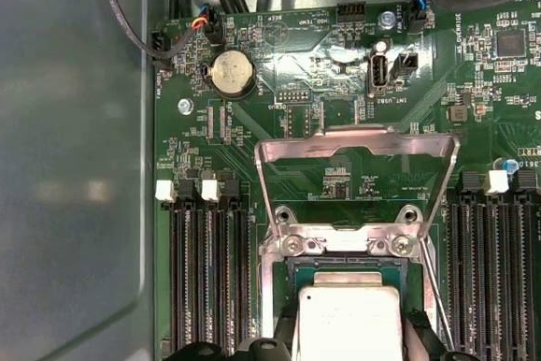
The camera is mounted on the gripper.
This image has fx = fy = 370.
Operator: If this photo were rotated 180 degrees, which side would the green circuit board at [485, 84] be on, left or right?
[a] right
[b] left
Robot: b
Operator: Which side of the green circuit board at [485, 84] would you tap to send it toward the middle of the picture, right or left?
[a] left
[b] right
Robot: b
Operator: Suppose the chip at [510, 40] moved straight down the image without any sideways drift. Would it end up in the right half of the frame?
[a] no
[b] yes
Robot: b
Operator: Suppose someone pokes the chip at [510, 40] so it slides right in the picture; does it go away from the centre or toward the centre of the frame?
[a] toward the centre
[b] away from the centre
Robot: b
